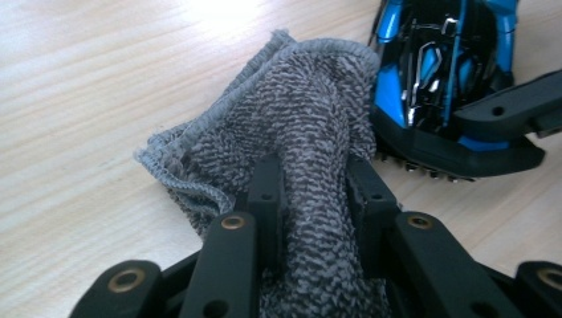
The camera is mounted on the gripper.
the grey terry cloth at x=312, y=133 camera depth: 8 cm.
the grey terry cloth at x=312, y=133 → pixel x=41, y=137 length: 13 cm.
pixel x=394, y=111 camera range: 11 cm.
